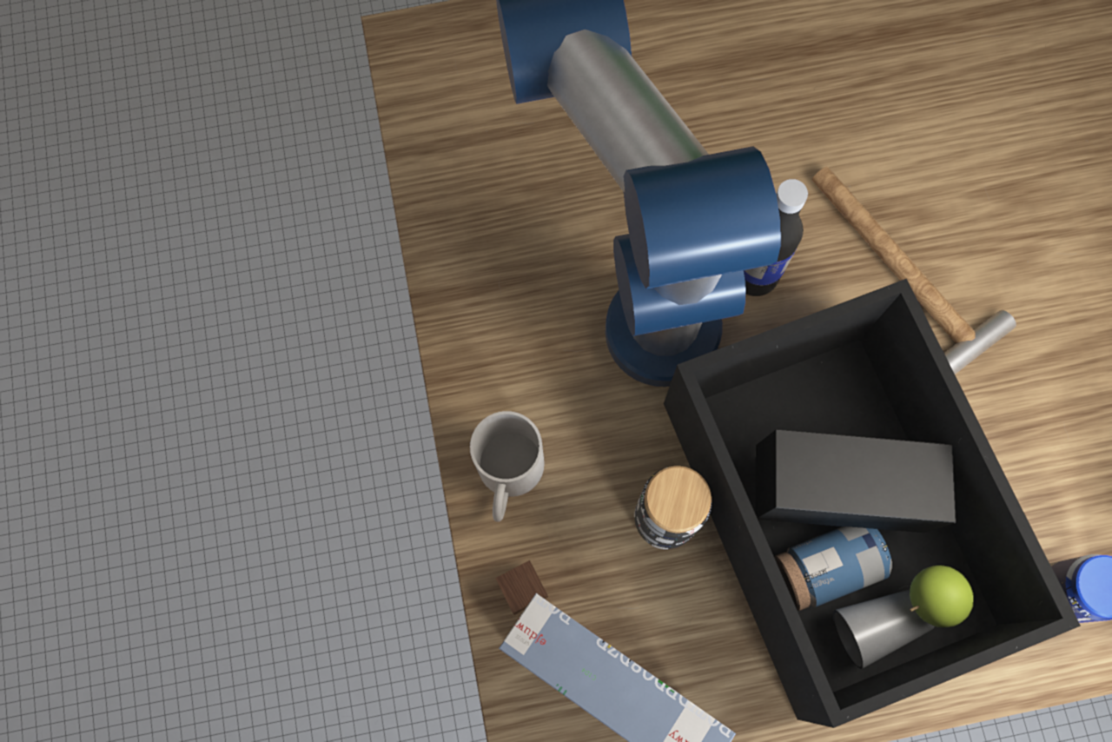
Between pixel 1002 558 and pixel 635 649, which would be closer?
pixel 1002 558

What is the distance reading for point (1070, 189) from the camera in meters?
1.342

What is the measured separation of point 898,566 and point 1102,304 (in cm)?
41.2

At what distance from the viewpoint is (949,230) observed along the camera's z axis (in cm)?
132.9

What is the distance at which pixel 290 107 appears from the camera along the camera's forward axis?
7.700ft

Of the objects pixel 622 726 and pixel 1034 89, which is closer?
pixel 622 726

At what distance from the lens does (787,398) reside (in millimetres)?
1273

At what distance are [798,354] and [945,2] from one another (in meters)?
0.546

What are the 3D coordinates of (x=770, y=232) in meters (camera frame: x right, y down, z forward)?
(0.179, -0.116, 0.903)

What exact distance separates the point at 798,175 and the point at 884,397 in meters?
0.299

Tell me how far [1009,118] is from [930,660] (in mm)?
692

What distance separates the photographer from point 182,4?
2417mm

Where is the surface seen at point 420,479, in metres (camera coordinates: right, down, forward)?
(-0.265, 0.213, 2.128)

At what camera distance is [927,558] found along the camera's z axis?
1222mm

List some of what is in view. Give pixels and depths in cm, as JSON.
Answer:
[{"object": "jar", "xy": [834, 565], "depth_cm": 115.4}, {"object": "mug", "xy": [507, 456], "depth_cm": 125.7}]

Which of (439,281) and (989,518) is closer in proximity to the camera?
(989,518)

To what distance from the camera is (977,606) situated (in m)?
1.208

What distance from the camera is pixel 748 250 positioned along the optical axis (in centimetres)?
91.0
